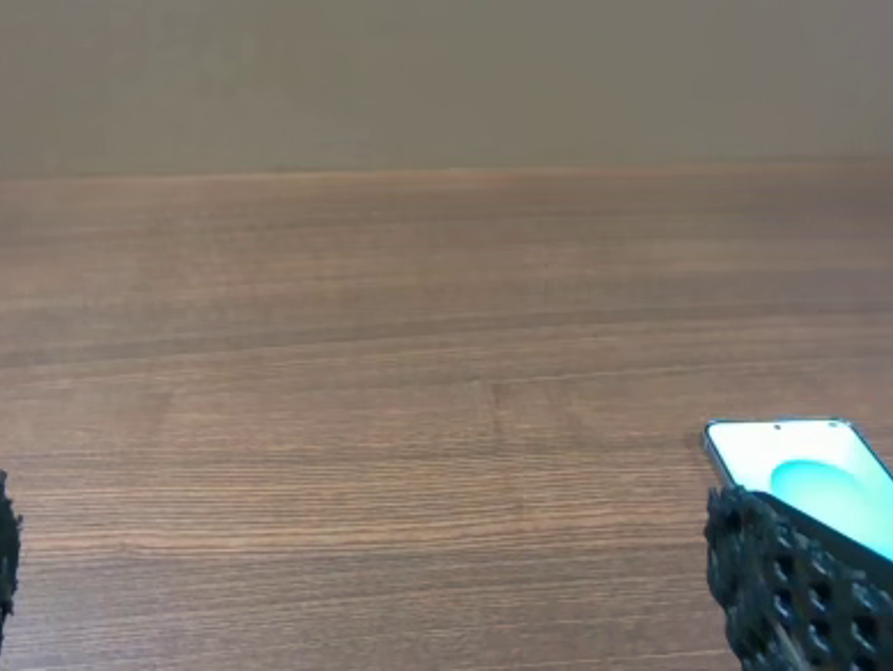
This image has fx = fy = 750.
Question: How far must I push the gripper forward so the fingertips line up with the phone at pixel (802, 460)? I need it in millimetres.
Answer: 186 mm

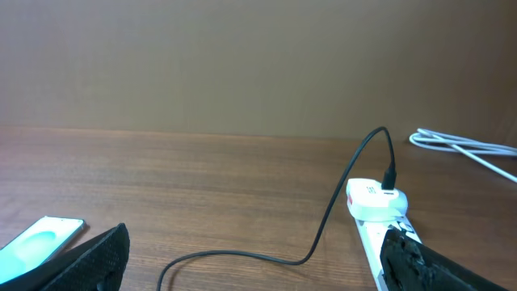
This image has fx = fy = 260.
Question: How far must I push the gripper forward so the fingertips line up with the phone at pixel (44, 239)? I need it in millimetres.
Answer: 175 mm

